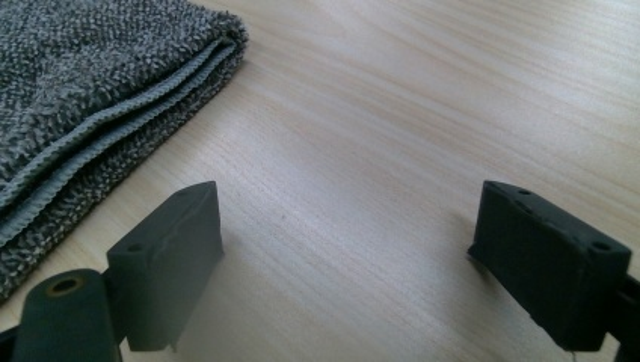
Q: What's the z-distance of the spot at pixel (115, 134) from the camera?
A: Roughly 4.2 inches from the viewpoint.
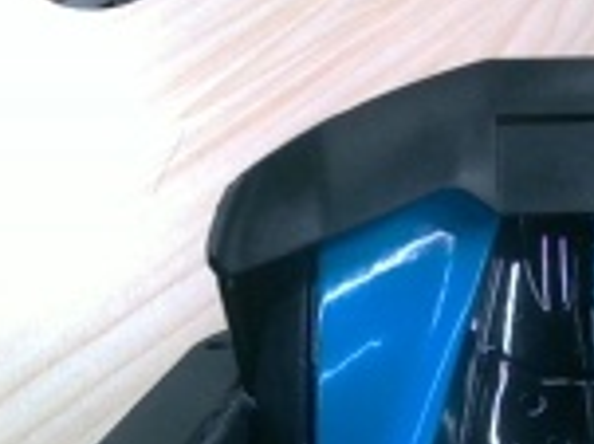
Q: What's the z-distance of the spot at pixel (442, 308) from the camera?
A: Roughly 3.0 inches from the viewpoint.
